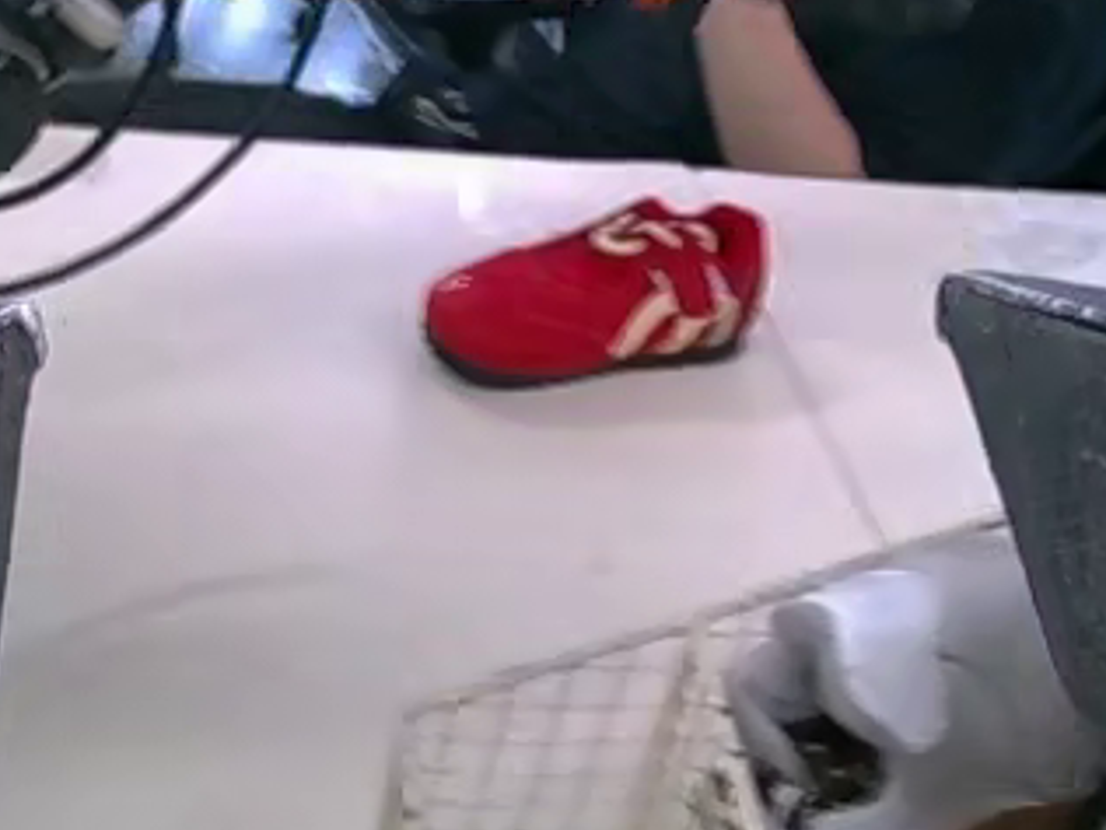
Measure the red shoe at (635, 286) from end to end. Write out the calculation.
Physical size: about 15.6 cm
Edges: (423, 316), (763, 269)
Apparent size = sqrt((763 - 423)^2 + (316 - 269)^2) = 343 px
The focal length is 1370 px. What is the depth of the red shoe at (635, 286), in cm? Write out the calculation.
Distance = focal length * physical size / apparent size = 1370 * 15.6 / 343 = 62.3 cm
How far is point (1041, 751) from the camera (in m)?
0.252
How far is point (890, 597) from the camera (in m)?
0.257
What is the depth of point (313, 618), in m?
0.481
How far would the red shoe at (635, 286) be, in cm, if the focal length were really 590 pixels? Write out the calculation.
Distance = focal length * physical size / apparent size = 590 * 15.6 / 343 = 26.8 cm
